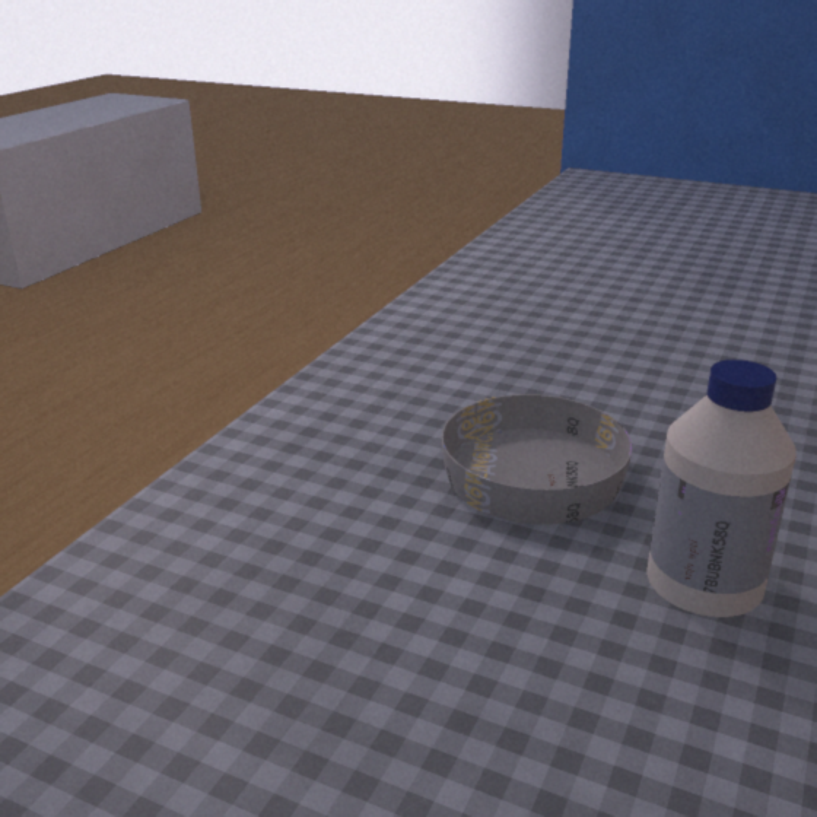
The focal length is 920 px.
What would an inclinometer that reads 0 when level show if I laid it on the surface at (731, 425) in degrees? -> 54
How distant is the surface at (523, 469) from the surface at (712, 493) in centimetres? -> 17
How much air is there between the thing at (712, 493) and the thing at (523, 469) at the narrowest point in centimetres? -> 4
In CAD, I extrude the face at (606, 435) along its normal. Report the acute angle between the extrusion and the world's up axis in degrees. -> 81
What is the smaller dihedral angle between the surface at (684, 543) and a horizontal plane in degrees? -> 90
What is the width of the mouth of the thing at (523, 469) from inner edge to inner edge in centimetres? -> 12
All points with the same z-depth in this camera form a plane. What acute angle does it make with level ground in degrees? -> 62
